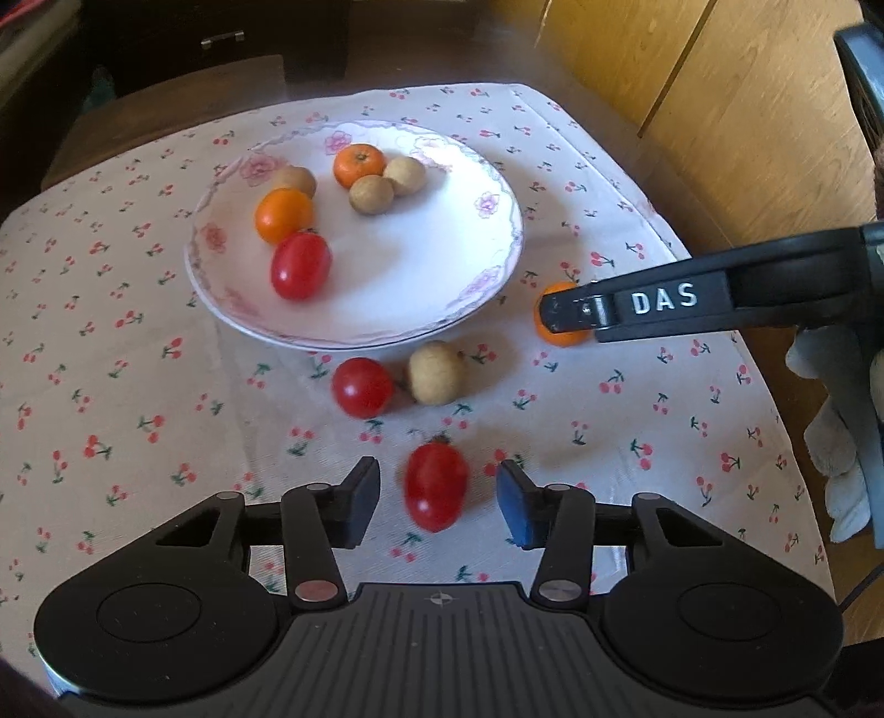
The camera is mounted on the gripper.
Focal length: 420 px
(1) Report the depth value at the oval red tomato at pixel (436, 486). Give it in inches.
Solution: 5.7 in
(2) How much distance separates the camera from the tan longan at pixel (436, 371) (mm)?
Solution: 183 mm
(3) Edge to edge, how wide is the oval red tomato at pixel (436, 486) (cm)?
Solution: 2.4 cm
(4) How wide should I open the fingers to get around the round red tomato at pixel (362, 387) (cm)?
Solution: 2.7 cm
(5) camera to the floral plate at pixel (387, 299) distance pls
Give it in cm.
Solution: 21.6 cm
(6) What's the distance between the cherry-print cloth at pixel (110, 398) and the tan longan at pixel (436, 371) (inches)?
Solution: 6.9 in
